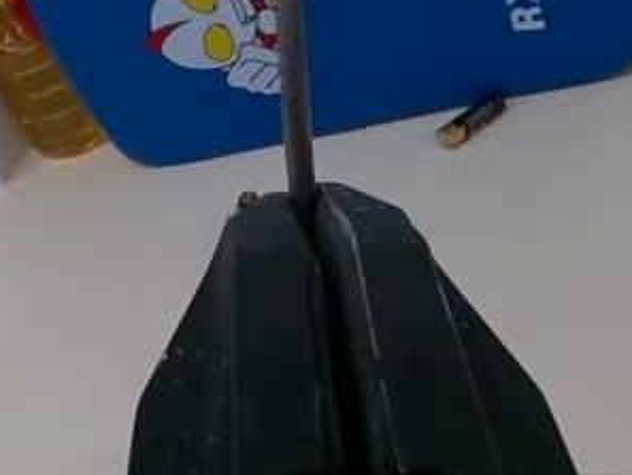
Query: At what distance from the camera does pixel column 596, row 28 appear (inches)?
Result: About 19.5 inches
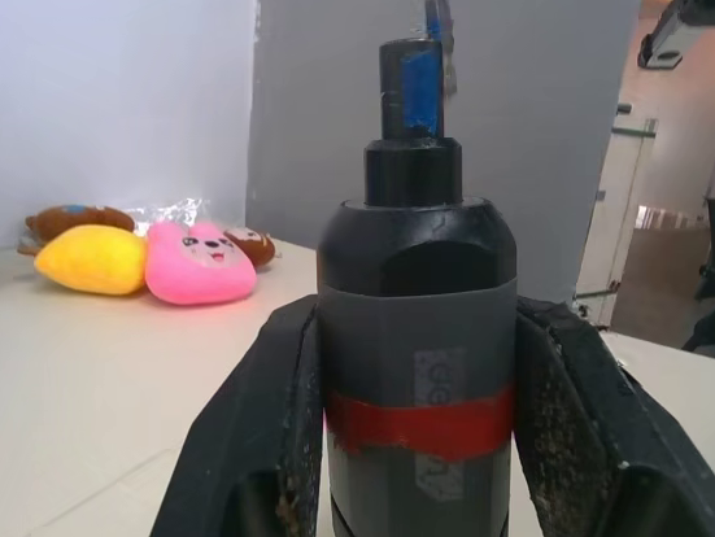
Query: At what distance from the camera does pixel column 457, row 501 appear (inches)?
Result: About 3.2 inches
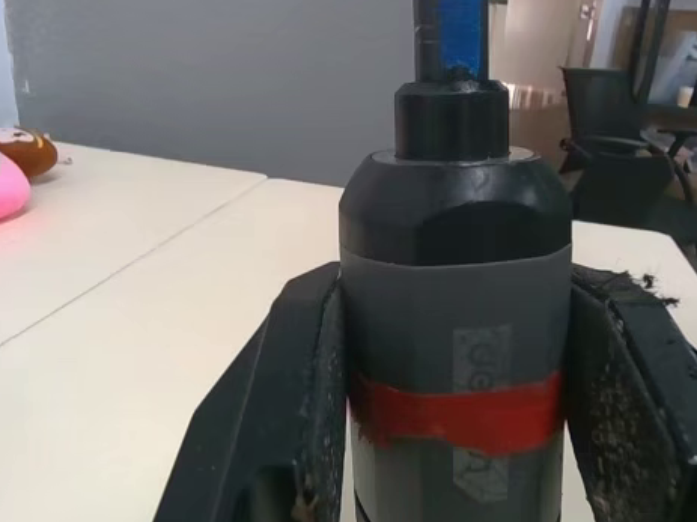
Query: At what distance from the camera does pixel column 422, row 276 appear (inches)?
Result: About 2.9 inches
